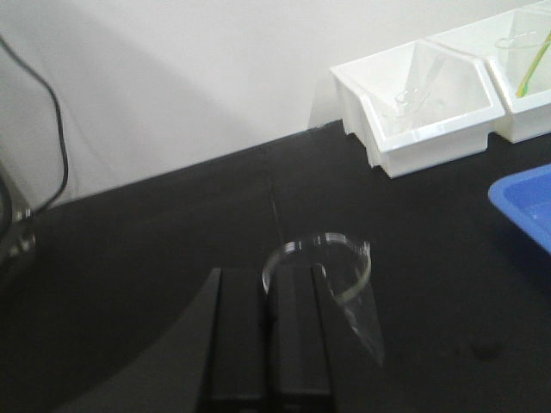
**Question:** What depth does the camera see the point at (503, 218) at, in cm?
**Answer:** 42.9

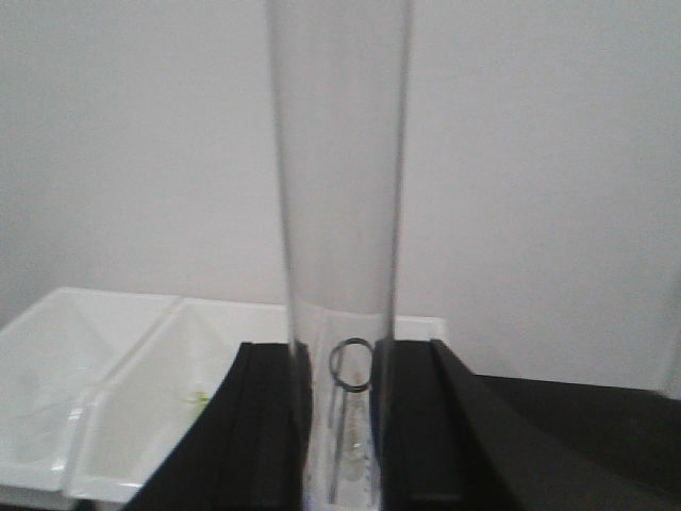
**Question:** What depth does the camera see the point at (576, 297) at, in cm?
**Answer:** 61.9

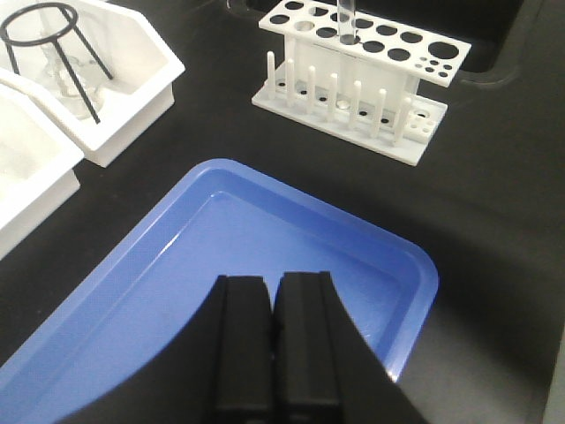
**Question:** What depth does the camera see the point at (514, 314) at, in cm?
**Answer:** 37.5

